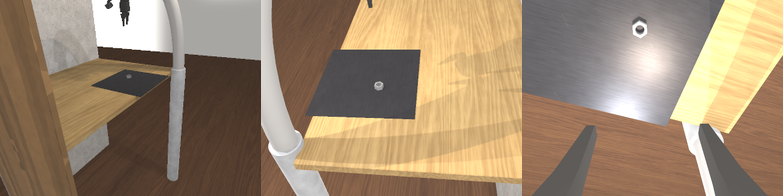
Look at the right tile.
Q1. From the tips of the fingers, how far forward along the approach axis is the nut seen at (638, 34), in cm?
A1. 28.6

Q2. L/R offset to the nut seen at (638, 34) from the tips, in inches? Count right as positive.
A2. -0.6

